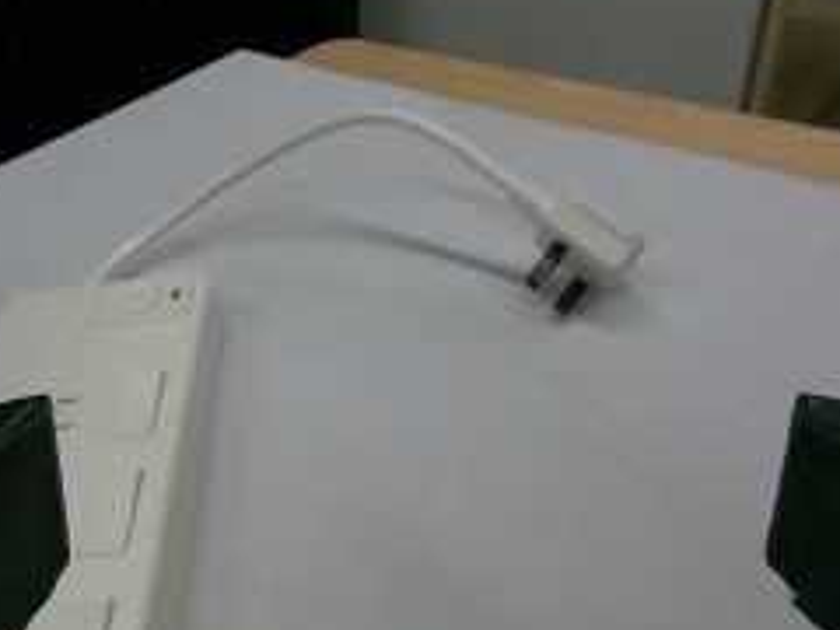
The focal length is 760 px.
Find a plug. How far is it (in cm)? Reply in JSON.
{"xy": [589, 239], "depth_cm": 27.1}
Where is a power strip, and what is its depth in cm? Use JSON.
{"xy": [110, 344], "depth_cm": 27.4}
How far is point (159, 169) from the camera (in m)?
0.43
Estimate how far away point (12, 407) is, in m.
0.09
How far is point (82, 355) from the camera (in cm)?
27.2
